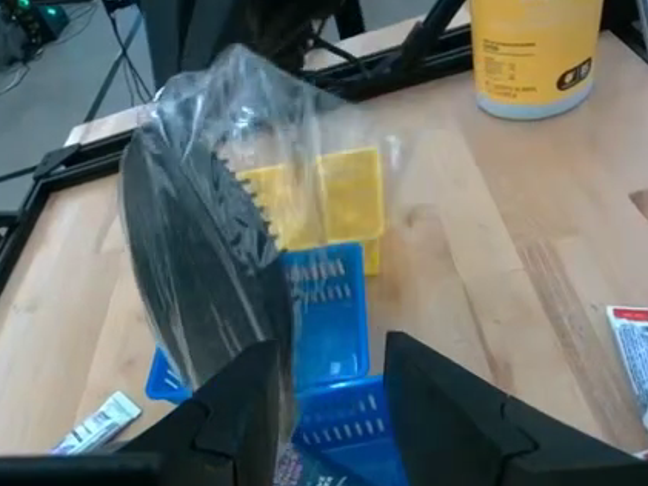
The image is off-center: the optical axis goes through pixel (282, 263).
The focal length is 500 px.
Give the 3D coordinates of the small white tube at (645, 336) relative to the camera origin, in centimeters, with the axis convention x right, y down, z forward.

[22.1, 4.4, 30.0]

